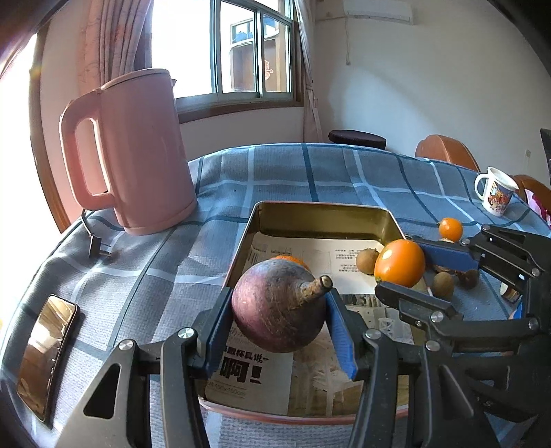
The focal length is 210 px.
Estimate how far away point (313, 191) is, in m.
0.34
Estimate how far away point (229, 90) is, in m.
1.27
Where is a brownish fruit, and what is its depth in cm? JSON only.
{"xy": [278, 301], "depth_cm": 8.9}
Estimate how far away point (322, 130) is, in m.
2.40
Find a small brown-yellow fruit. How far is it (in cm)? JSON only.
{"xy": [366, 258], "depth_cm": 18.7}
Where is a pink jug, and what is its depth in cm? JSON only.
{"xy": [133, 114], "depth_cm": 18.0}
